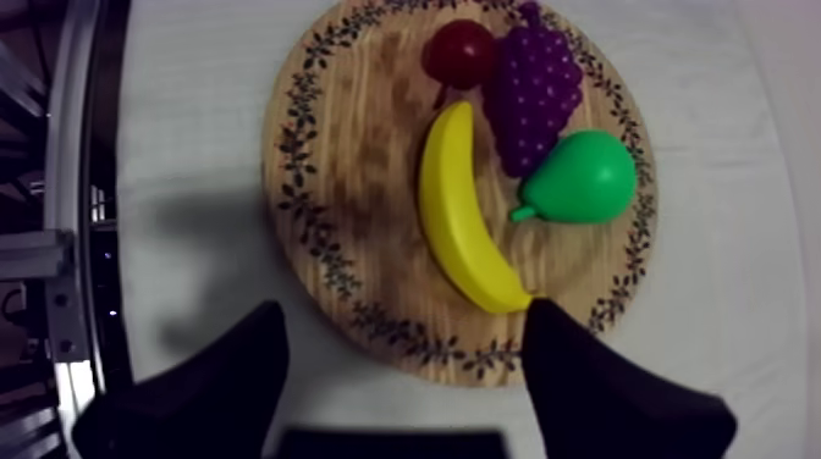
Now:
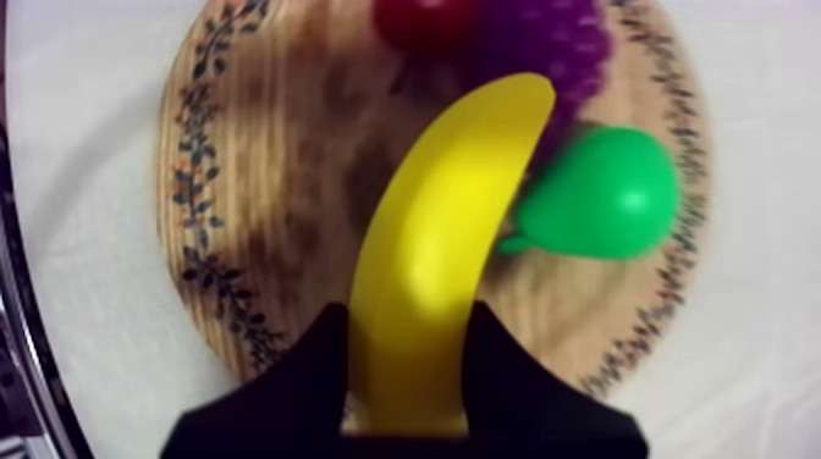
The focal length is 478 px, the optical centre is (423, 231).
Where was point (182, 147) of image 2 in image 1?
[291, 112]
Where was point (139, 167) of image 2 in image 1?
[247, 127]
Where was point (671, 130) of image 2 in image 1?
[626, 148]
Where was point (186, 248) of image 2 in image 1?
[284, 185]
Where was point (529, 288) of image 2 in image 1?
[531, 250]
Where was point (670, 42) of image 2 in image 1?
[619, 88]
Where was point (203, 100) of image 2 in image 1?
[309, 84]
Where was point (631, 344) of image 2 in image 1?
[609, 303]
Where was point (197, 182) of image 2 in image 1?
[299, 139]
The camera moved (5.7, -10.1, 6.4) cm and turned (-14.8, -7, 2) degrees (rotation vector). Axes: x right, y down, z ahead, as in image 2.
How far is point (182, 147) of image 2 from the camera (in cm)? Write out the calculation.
In image 1: (291, 112)
Lens distortion: too large to triangulate
Depth: about 19.5 cm
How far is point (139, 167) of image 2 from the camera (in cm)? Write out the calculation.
In image 1: (247, 127)
Lens distortion: too large to triangulate
Depth: about 20.0 cm
